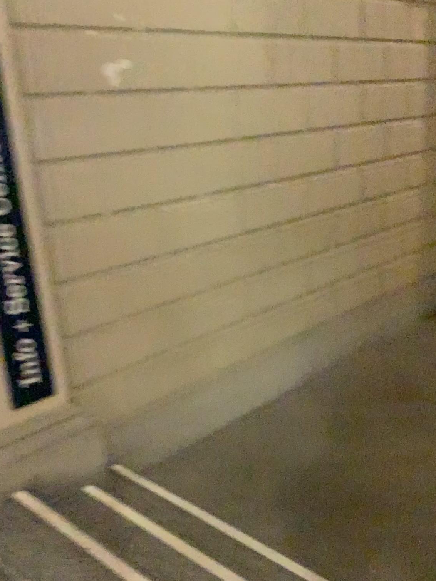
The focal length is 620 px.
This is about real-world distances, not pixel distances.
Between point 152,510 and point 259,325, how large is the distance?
1614 mm

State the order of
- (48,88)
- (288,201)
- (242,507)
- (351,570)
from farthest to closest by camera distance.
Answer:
(288,201)
(242,507)
(48,88)
(351,570)

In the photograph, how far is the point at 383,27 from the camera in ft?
15.3

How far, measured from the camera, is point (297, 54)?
3.95 m

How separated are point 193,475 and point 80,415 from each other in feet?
2.71

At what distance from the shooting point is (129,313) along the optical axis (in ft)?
10.9

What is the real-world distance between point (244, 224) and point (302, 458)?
146cm

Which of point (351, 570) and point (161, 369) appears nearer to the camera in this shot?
point (351, 570)

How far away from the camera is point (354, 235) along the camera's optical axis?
4.77m

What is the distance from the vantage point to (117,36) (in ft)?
9.89

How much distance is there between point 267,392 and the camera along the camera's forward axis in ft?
14.0

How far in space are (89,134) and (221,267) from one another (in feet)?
3.91

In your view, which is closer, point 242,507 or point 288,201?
point 242,507

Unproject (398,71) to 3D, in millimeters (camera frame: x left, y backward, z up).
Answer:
(-1409, -4902, 1713)

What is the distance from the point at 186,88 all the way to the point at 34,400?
1.81 meters

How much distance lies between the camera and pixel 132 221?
10.6ft

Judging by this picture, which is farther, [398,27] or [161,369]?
[398,27]

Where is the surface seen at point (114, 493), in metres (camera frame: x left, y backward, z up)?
(0.50, -2.94, -0.97)

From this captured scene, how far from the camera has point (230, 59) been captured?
3.56m

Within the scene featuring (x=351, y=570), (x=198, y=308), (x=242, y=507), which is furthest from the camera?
(x=198, y=308)

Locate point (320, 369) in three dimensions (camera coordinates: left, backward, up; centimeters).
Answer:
(-77, -464, -59)

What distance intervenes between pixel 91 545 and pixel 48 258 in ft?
4.30

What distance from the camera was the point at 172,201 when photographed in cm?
342
